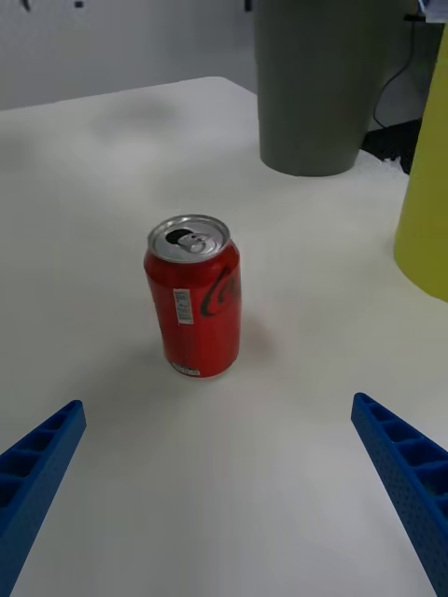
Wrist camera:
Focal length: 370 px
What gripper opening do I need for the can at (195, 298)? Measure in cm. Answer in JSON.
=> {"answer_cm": 6.2}
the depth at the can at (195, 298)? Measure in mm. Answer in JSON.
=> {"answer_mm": 239}
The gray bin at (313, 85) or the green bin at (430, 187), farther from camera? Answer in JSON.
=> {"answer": "gray bin"}
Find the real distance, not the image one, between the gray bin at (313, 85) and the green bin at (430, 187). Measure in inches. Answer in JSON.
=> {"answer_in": 9.6}
